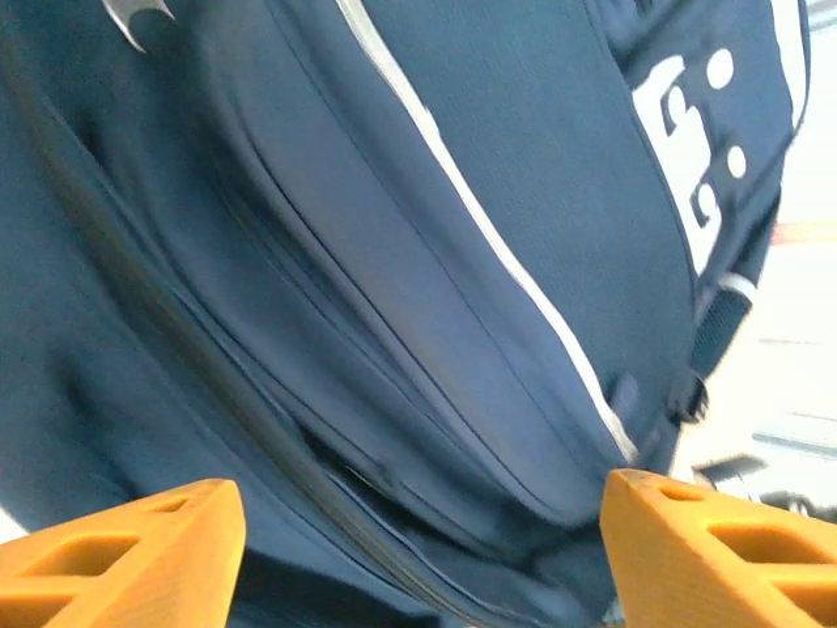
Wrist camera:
Is the pointing axis of your fingers within 0.022 m of the bag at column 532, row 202?
Options: Yes | No
No
